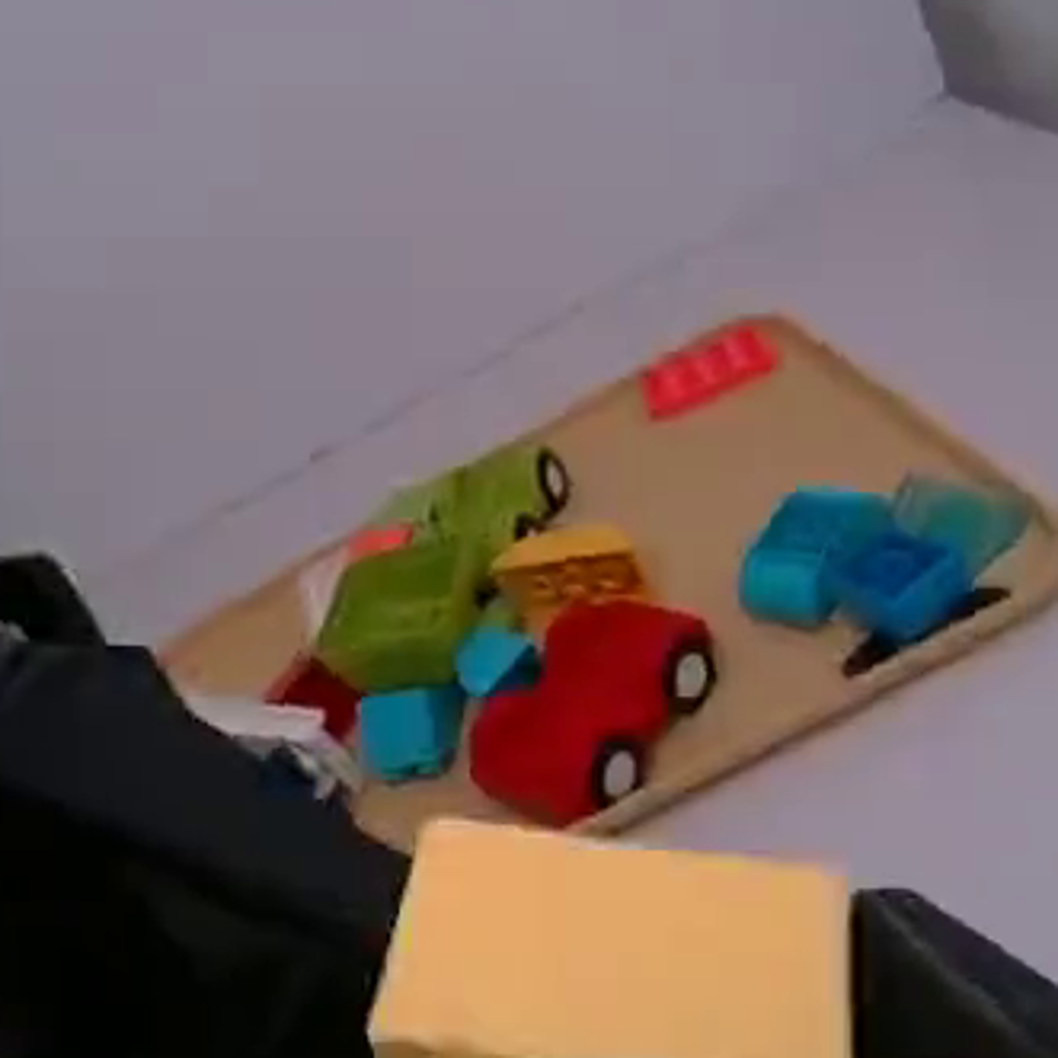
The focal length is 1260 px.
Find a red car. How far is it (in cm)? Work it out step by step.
Pixel: (557, 749)
Edge pixels: (515, 806), (666, 608)
Span in pixels = √((666 − 515)² + (806 − 608)²) = 249 px
Physical span ≈ 9.2 cm
Depth = focal length × physical span ÷ span in pixels = 1260 × 9.2 ÷ 249 = 46.6 cm
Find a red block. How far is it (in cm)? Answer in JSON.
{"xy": [308, 682], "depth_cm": 55.3}
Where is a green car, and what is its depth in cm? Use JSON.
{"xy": [407, 602], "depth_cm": 54.1}
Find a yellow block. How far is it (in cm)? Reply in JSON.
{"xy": [605, 1027], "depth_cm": 8.4}
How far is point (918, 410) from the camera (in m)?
0.509
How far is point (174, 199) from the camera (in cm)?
71.4
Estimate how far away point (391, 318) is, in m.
0.762
